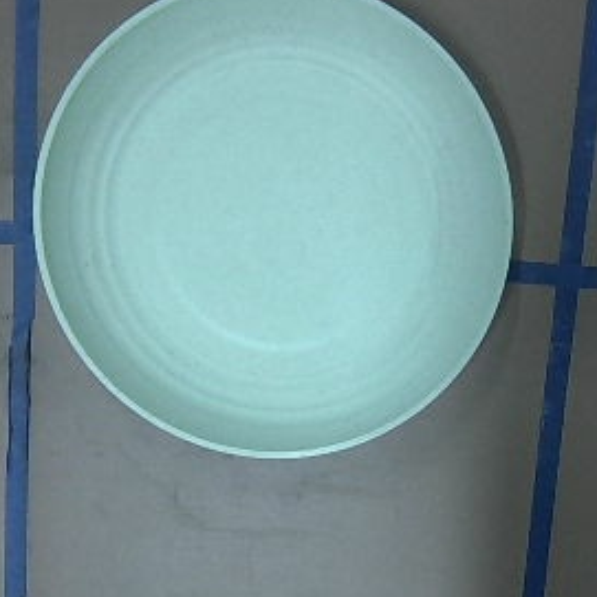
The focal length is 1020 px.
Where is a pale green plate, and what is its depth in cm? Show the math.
Position in the image: (274, 186)
Edge pixels: (36, 214), (512, 214)
Size in pixels = 512 − 36 = 476 px
Physical size ≈ 20.1 cm
Distance = focal length × physical size ÷ size in pixels = 1020 × 20.1 ÷ 476 = 43.1 cm
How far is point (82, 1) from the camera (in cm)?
43.8
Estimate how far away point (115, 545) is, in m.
0.48
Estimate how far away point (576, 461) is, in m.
0.47
